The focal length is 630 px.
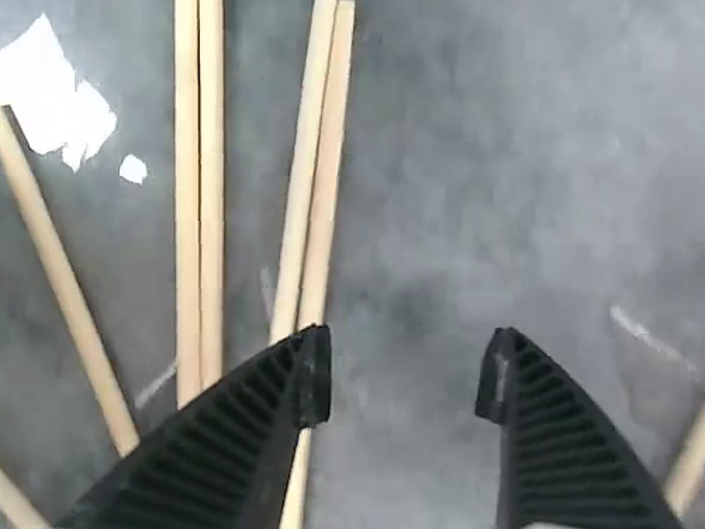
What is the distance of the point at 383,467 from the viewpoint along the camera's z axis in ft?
0.571

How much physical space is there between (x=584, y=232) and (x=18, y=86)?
0.487ft

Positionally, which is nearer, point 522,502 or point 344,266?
point 522,502

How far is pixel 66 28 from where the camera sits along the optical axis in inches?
6.22

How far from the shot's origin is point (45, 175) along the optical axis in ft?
0.533

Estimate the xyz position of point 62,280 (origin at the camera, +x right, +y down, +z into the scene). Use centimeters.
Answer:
(-7.3, 0.4, 16.4)

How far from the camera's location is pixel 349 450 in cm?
17.3

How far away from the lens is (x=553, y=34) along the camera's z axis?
0.528ft

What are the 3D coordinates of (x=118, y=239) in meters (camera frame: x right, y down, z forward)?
(-0.059, -0.006, 0.165)

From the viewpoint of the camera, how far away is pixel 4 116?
0.160m

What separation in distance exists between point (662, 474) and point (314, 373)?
0.380 feet

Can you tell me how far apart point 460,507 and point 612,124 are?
0.365ft

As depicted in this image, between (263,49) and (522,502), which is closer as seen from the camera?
(522,502)

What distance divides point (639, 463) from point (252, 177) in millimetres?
112

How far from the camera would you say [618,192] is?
0.166 meters

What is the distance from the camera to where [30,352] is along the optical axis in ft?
0.552

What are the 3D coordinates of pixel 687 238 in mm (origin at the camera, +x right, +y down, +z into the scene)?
(90, -7, 168)

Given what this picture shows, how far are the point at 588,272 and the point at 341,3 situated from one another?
9.5 cm

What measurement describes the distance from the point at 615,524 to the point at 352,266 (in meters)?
0.098

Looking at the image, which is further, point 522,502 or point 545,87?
point 545,87

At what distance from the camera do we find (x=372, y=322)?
0.554 ft
